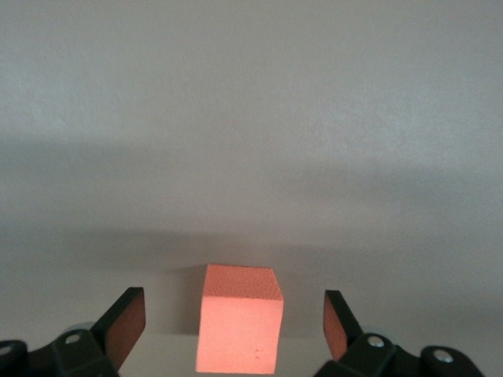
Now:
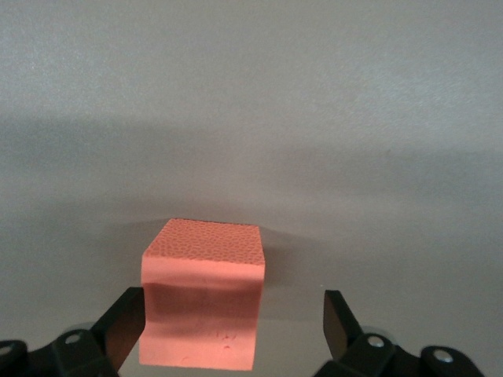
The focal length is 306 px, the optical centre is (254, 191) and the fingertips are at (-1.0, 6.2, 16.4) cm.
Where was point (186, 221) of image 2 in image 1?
[220, 266]
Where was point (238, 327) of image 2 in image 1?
[265, 343]
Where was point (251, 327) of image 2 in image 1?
[274, 342]
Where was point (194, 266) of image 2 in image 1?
[236, 302]
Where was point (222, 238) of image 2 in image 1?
[250, 280]
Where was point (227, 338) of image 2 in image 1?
[257, 351]
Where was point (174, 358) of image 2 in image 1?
[221, 367]
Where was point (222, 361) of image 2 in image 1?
[254, 368]
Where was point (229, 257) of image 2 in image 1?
[259, 295]
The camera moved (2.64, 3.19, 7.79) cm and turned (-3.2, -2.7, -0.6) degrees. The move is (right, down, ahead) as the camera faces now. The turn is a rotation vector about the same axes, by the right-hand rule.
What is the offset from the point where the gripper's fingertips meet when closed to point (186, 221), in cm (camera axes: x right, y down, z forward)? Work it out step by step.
Same point in image 1: (220, 266)
Lens distortion: small
Corrected for the turn = (220, 266) rotated by (3.2, 2.7, 0.6) degrees = (234, 248)
Shift in x = 234 − 186 = 48 px
Pixels from centre = 234 − 254 = -20 px
Depth = (focal length × move right − pixels from centre × move ahead) / shift = (306 × 2.64 − (-20) × 7.79) / 48 = (807.84 − (-155.8)) / 48 = 963.64 / 48 = 20.1 cm
Right of the camera = (x − centre x) × depth / focal length = (186 − 254) × 20.1 / 306 = -4.5 cm
Down from the camera = (y − centre y) × depth / focal length = (221 − 191) × 20.1 / 306 = 2.0 cm
From the fingertips = (right, down, depth) − fingertips = (-4.5, 2.0, 20.1) − (-1.0, 6.2, 16.4) = (-3.5, -4.2, 3.7) cm
Is that point where the fingertips would close? no
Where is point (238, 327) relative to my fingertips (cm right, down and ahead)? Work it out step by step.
Same point in image 1: (265, 343)
Lens distortion: small
Corrected for the turn = (265, 343) rotated by (3.2, 2.7, 0.6) degrees = (278, 323)
Shift in x = 278 − 238 = 40 px
Pixels from centre = 278 − 254 = 24 px
Depth = (focal length × move right − pixels from centre × move ahead) / shift = (306 × 2.64 − 24 × 7.79) / 40 = (807.84 − 186.96) / 40 = 620.88 / 40 = 15.5 cm
Right of the camera = (x − centre x) × depth / focal length = (238 − 254) × 15.5 / 306 = -0.8 cm
Down from the camera = (y − centre y) × depth / focal length = (327 − 191) × 15.5 / 306 = 6.9 cm
From the fingertips = (right, down, depth) − fingertips = (-0.8, 6.9, 15.5) − (-1.0, 6.2, 16.4) = (0.2, 0.7, -0.9) cm
Is that point where the fingertips would close? yes
